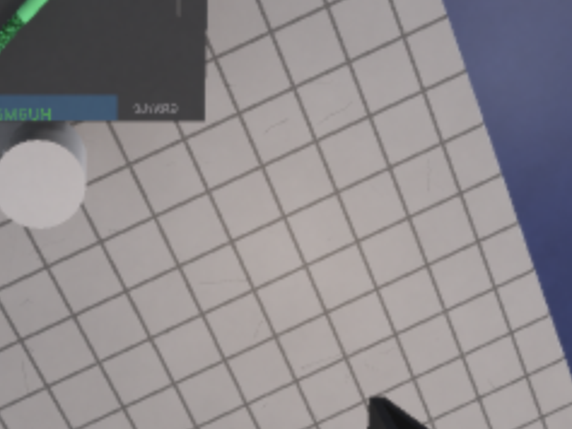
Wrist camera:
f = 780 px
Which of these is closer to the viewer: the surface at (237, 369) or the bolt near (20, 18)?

The bolt near (20, 18)

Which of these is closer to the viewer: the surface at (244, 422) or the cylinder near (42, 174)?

The cylinder near (42, 174)

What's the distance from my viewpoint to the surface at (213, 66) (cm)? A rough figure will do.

40 cm

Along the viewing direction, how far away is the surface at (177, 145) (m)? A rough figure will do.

0.41 m

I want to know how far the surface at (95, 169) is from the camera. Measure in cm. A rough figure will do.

40 cm

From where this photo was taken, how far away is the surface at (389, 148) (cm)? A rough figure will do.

44 cm

